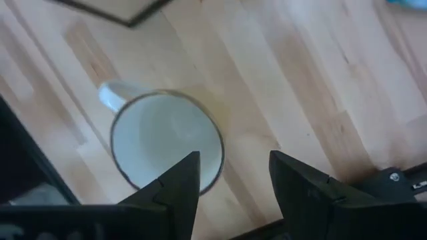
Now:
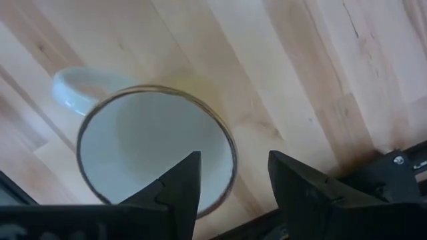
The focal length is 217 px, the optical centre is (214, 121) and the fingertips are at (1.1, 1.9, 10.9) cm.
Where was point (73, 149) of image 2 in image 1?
[108, 150]
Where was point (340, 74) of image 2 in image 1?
[334, 94]
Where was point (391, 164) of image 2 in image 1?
[388, 180]
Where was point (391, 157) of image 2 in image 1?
[388, 173]
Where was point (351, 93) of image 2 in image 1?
[346, 111]
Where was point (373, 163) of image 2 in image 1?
[372, 179]
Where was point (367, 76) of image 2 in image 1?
[360, 96]
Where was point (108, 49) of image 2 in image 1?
[141, 67]
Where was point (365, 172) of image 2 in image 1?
[365, 188]
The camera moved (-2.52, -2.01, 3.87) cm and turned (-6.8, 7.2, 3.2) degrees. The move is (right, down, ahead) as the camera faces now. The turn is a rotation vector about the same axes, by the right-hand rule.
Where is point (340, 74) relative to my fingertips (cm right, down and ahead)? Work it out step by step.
In image 1: (334, 94)
Lens distortion: small
With the camera's turn undone = (334, 94) rotated by (6.8, -7.2, -3.2) degrees = (301, 64)
Parallax in x = 301 - 340 = -39 px
Pixels from centre = 301 - 214 = 87 px
Depth = (focal length × move right - pixels from centre × move ahead) / parallax = (217 × (-2.52) - 87 × 3.87) / (-39) = (-546.84 - 336.69) / (-39) = -883.53 / (-39) = 22.7 cm
Right of the camera ≈ 13.4 cm
Down from the camera ≈ -4.9 cm
From the fingertips = (right, down, depth) - fingertips = (13.4, -4.9, 22.7) - (1.1, 1.9, 10.9) = (12.3, -6.8, 11.8) cm
Between the fingers? no
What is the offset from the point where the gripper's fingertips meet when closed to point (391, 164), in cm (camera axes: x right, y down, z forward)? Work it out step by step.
In image 1: (388, 180)
Lens distortion: small
With the camera's turn undone = (388, 180) rotated by (6.8, -7.2, -3.2) degrees = (346, 141)
Parallax in x = 346 - 391 = -45 px
Pixels from centre = 346 - 214 = 132 px
Depth = (focal length × move right - pixels from centre × move ahead) / parallax = (217 × (-2.52) - 132 × 3.87) / (-45) = (-546.84 - 510.84) / (-45) = -1057.68 / (-45) = 23.5 cm
Right of the camera ≈ 19.4 cm
Down from the camera ≈ 4.8 cm
From the fingertips = (right, down, depth) - fingertips = (19.4, 4.8, 23.5) - (1.1, 1.9, 10.9) = (18.3, 2.9, 12.6) cm
Between the fingers? no
